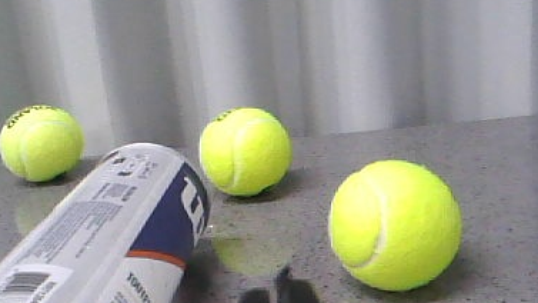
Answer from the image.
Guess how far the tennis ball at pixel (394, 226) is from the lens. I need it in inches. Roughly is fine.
About 13 in.
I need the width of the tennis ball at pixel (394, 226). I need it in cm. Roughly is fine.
About 7 cm.
